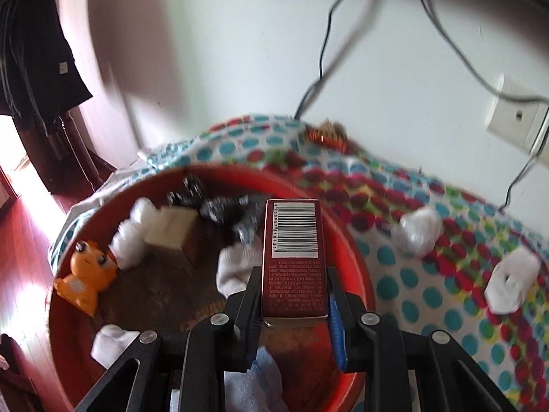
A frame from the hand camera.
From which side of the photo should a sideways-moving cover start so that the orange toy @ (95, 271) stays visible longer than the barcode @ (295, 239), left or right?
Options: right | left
right
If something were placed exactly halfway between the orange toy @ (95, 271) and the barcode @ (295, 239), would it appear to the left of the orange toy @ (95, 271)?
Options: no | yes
no
